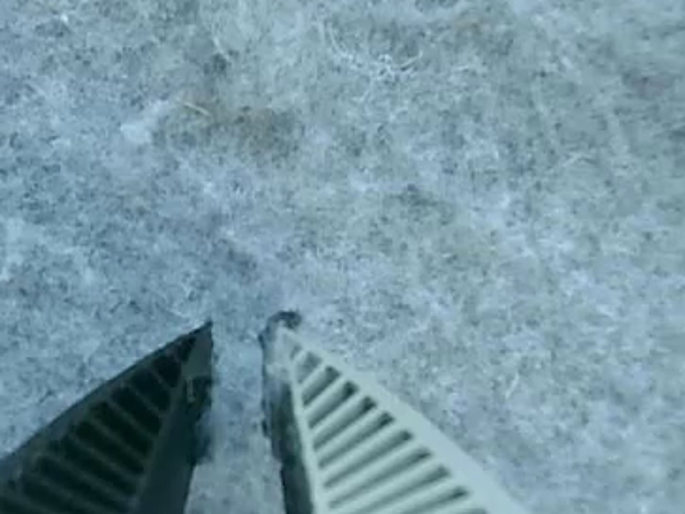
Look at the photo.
Depth reading at the spot at pixel 663,19? Roughly is fine. Use a full sentence. -> The distance from the camera to the spot at pixel 663,19 is 14 centimeters.
What is the distance between the camera and the spot at pixel 667,497? Roughly is fine. Use a full sentence. -> The spot at pixel 667,497 appears at a camera distance of 13 centimeters.
How far back from the lens is the spot at pixel 206,248? Roughly is fine. Use a full sentence. -> The distance from the camera to the spot at pixel 206,248 is 13 centimeters.
Work out how far the spot at pixel 678,53 is from the camera's viewpoint. Roughly is fine. Use a full sentence. -> From the look of it, the spot at pixel 678,53 is 14 centimeters from the camera.
Give the range difference of the spot at pixel 348,21 relative to the spot at pixel 287,429. Roughly is fine. Use a full sentence. -> Measured from the camera, the spot at pixel 348,21 sits behind the spot at pixel 287,429 by 2 centimeters.
How much distance separates the camera from the spot at pixel 36,454? Roughly is fine. Use a full sentence. -> The camera's distance to the spot at pixel 36,454 comes out to 10 centimeters.
Distance, the spot at pixel 663,19 to the spot at pixel 287,429? Roughly is fine. Use a full sentence. -> From the spot at pixel 663,19 to the spot at pixel 287,429 it is 8 centimeters.
